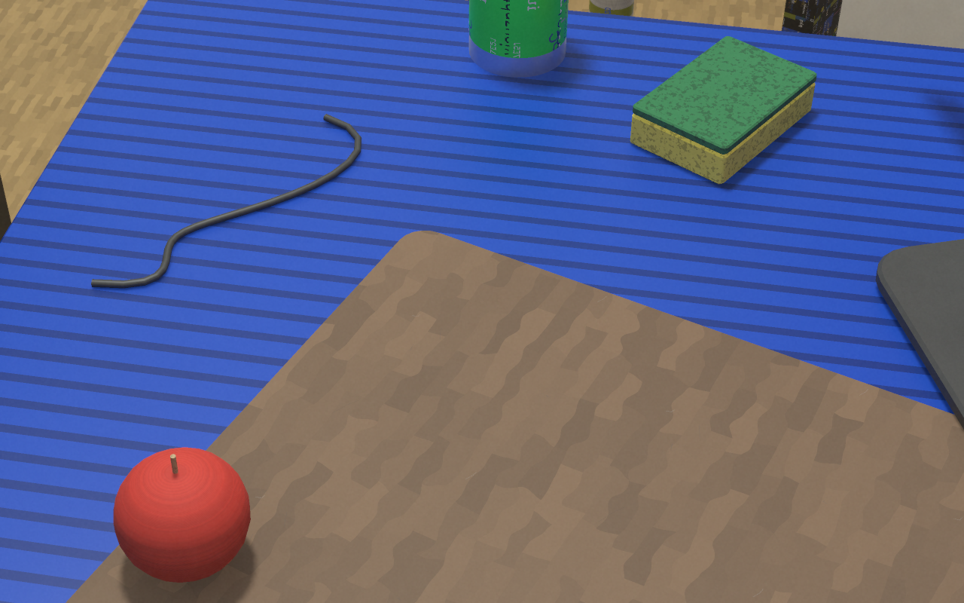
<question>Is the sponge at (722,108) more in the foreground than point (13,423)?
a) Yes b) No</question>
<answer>b</answer>
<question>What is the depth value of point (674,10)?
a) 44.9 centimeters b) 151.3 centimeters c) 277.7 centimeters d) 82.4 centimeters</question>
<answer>c</answer>
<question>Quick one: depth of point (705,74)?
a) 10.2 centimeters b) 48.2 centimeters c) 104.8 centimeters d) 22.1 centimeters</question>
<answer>c</answer>
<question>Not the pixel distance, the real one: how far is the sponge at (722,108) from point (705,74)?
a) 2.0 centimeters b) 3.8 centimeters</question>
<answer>b</answer>
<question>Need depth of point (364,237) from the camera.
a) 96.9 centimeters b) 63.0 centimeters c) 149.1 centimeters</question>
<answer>a</answer>
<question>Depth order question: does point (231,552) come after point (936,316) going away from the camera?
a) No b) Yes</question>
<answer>a</answer>
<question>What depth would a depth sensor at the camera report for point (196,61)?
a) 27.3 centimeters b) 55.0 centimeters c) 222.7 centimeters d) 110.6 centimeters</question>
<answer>d</answer>
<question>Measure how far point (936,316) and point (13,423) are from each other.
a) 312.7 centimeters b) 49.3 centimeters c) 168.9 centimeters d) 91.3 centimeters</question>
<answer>b</answer>
